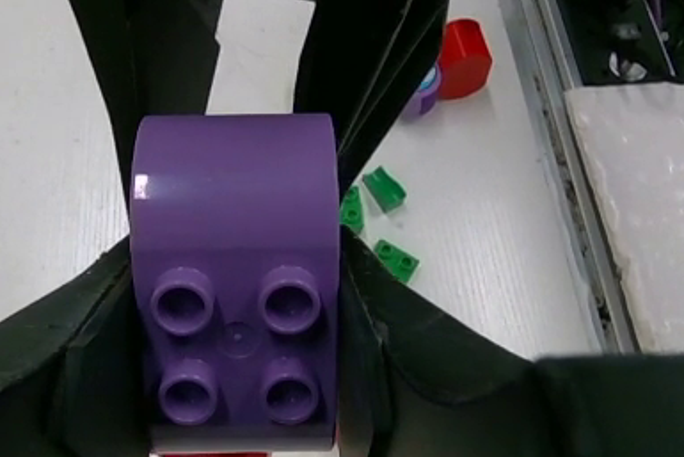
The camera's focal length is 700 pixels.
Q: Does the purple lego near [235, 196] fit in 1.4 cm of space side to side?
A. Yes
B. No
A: B
